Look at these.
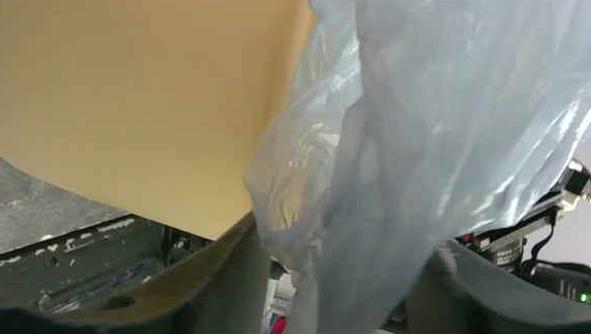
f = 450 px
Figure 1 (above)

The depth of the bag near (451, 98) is 9.9 centimetres.
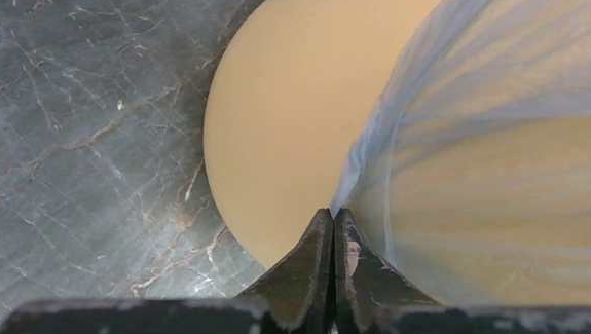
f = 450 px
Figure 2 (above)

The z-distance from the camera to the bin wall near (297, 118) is 18.8 centimetres.
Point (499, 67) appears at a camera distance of 13.3 centimetres.
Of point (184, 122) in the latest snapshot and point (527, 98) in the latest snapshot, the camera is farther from point (184, 122) in the latest snapshot.
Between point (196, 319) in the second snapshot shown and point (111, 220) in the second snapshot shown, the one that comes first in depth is point (196, 319) in the second snapshot shown.
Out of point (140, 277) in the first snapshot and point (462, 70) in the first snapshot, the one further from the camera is point (140, 277) in the first snapshot.
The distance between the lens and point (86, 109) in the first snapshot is 23.6 centimetres.
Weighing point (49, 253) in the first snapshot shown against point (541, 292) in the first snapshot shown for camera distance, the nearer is point (541, 292) in the first snapshot shown.
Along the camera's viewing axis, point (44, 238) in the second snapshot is 22.9 centimetres out.
